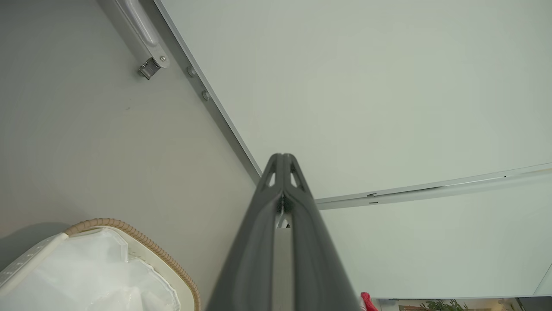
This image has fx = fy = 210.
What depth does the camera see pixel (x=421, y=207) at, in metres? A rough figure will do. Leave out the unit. 0.84
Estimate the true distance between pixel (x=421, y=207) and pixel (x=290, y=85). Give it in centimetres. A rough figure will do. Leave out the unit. 72
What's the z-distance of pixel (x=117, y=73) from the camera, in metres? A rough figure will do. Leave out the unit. 0.50
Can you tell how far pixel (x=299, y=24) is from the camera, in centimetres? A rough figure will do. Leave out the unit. 54
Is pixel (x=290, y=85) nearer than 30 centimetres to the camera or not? nope
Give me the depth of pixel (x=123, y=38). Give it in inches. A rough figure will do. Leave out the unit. 21
